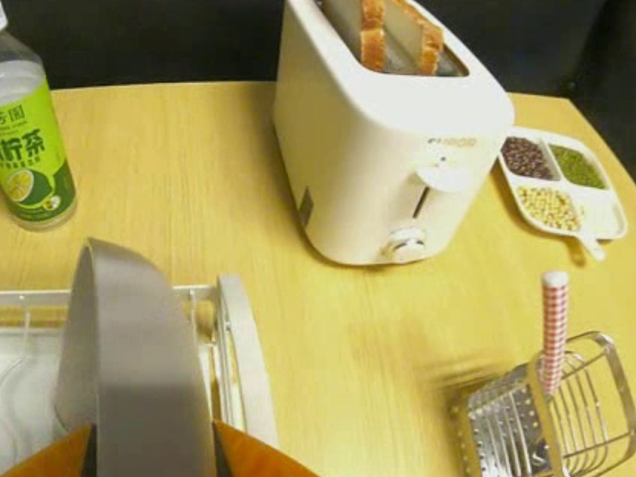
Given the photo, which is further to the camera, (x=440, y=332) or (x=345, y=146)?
(x=440, y=332)

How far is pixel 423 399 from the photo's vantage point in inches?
13.25

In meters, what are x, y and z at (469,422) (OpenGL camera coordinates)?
(0.112, -0.138, -0.312)

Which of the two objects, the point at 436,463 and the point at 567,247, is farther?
the point at 567,247

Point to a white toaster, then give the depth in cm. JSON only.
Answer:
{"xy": [380, 134], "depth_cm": 28.8}

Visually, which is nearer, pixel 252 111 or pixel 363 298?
pixel 363 298

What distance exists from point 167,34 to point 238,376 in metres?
0.49

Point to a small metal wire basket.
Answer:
[549,427]

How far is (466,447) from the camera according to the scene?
1.015 feet

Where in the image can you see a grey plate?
(138, 396)

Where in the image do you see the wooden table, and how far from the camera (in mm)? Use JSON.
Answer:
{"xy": [357, 364], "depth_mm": 345}

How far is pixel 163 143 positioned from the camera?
0.45 m

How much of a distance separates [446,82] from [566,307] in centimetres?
17.3

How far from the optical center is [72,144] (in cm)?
43.1

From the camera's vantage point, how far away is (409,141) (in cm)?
28.9

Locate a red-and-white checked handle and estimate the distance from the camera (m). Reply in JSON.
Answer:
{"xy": [554, 325], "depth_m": 0.244}

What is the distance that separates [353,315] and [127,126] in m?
0.30

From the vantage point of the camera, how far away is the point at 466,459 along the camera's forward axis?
306mm

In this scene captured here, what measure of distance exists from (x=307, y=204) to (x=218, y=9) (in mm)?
317

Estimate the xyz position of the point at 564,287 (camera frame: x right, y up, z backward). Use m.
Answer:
(0.131, -0.028, -0.237)

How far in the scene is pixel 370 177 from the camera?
0.31 metres

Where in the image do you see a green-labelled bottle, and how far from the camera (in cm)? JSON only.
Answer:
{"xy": [13, 117], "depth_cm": 26.9}

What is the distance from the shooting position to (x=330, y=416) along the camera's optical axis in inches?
12.38
